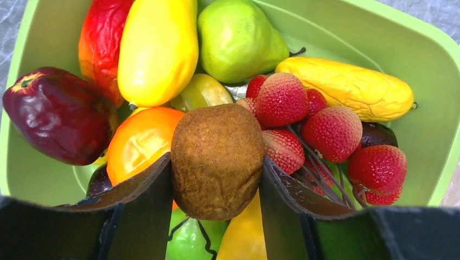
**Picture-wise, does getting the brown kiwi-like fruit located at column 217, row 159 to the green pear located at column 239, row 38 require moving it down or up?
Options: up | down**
up

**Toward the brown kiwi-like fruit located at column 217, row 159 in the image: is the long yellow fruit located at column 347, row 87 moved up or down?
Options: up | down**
down

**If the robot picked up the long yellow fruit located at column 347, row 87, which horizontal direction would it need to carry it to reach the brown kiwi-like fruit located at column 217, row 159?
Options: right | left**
left

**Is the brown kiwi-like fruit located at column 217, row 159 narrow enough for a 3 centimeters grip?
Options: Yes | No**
No

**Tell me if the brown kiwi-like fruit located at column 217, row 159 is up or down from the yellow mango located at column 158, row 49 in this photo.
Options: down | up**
down

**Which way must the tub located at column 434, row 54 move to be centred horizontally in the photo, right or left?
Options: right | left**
left

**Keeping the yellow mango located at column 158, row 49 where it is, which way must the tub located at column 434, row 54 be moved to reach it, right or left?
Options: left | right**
left

